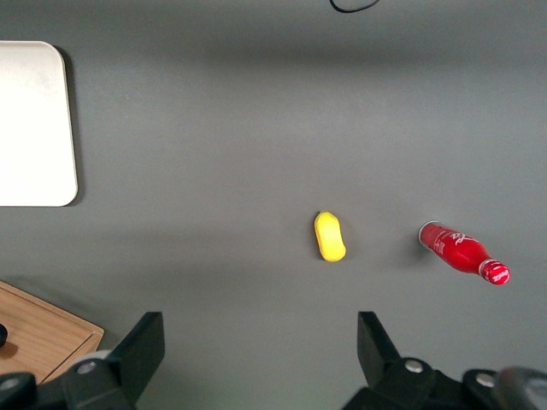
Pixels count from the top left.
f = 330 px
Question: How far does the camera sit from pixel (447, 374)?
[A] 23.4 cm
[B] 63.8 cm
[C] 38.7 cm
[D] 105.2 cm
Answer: B

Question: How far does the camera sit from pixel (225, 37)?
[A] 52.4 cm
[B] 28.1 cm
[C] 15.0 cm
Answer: A

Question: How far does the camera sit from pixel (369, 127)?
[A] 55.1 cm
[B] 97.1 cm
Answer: A

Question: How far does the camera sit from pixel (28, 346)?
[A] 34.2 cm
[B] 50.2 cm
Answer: B

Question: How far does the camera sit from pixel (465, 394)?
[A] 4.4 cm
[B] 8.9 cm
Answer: B

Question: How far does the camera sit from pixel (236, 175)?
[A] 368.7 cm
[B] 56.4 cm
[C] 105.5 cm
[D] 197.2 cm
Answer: B

